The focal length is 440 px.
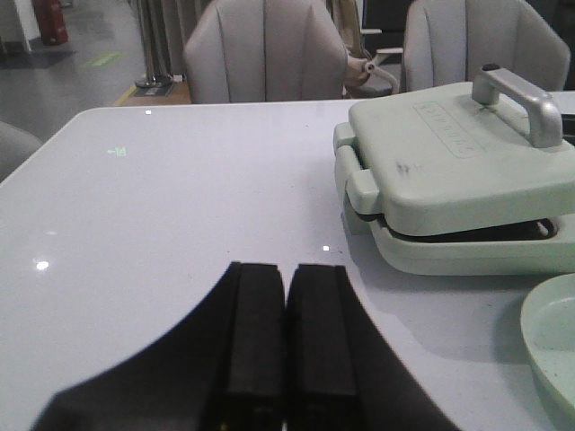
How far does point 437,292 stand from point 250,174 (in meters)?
0.311

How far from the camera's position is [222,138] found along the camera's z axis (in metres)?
0.733

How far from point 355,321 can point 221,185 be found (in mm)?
506

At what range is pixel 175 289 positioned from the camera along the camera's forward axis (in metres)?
0.403

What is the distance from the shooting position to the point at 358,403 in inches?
2.75

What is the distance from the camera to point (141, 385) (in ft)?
0.217

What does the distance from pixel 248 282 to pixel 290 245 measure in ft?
1.171

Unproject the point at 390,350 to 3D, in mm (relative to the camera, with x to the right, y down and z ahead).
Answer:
(19, 29, 82)

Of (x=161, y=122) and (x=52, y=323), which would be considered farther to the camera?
(x=161, y=122)

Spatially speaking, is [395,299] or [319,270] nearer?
[319,270]

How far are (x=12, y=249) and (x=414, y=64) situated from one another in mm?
1080

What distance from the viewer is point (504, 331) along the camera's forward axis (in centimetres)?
35.1

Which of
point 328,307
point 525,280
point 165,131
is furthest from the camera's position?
point 165,131

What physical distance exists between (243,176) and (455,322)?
343 mm

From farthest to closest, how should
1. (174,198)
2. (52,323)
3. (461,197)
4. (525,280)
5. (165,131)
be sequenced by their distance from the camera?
(165,131) > (174,198) > (525,280) > (52,323) > (461,197)

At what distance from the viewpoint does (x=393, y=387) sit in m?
0.072

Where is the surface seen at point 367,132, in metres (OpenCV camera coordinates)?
(0.084, -0.067, 0.466)

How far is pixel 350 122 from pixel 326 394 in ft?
1.522

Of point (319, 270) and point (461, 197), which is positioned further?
point (461, 197)

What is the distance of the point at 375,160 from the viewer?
41.3cm

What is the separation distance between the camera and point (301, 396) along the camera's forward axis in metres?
0.071

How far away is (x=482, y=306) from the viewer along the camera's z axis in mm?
375

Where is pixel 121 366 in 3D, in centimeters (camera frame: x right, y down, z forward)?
(-2.7, 2.7, 7.1)
